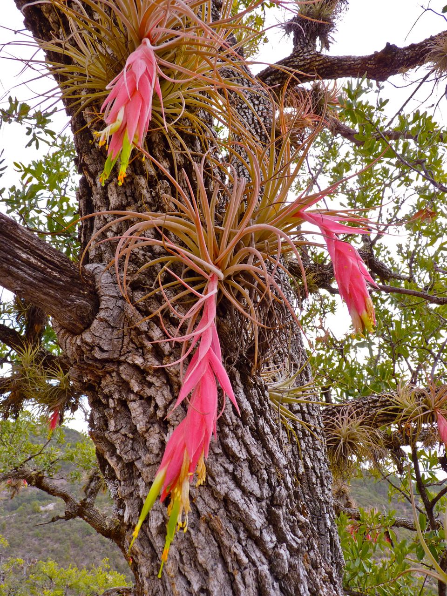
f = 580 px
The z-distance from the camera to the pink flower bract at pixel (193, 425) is 55 cm.
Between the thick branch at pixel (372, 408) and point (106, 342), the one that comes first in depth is point (106, 342).
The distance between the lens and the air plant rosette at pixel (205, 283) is 72 cm.
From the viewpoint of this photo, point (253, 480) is 70 cm away.
